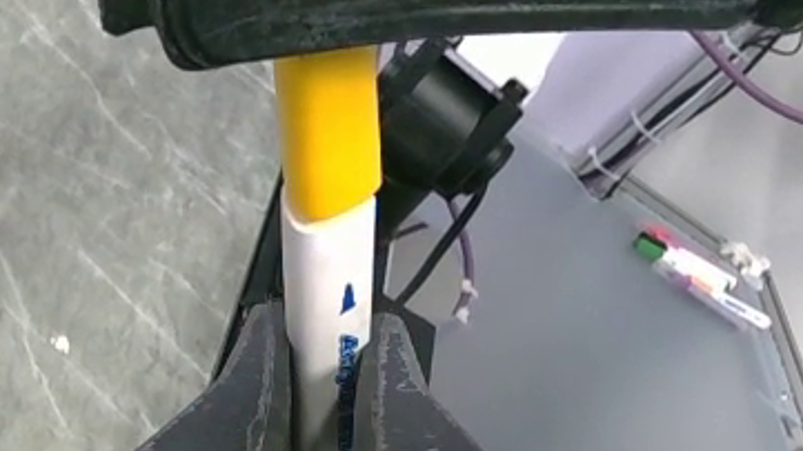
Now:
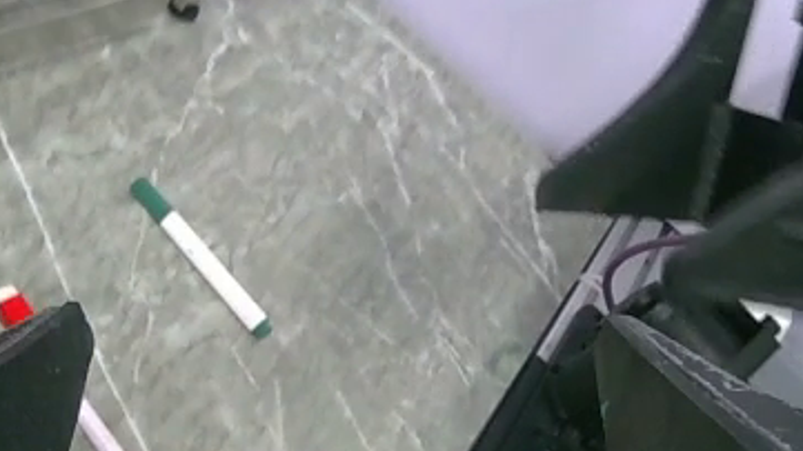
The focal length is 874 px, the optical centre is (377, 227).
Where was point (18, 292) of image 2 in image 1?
out of view
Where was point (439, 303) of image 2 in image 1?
[170, 135]
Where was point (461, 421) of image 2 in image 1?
[228, 252]
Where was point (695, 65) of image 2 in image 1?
moved
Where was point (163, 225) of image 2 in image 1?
out of view
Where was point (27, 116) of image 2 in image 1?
out of view
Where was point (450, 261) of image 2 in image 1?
[170, 89]
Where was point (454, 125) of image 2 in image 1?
out of view
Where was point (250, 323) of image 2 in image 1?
out of view
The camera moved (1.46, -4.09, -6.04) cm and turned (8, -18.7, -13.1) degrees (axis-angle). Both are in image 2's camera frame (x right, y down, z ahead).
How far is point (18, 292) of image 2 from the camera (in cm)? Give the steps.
In image 1: out of view, so can't triangulate
Depth by eye ≈ 44.1 cm
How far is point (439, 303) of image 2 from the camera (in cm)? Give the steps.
In image 1: (170, 135)
Lens distortion: small
With the camera's turn undone = (170, 135) rotated by (-8, 18.7, 13.1) degrees = (469, 247)
Disparity in y = 247 - 303 = -56 px
Pixels from centre = 247 - 227 = 20 px
Depth = (focal length × move down - pixels from centre × move ahead) / disparity = (874 × (-4.09) - 20 × (-6.04)) / (-56) = (-3574.66 - (-120.8)) / (-56) = -3453.86 / (-56) = 61.7 cm
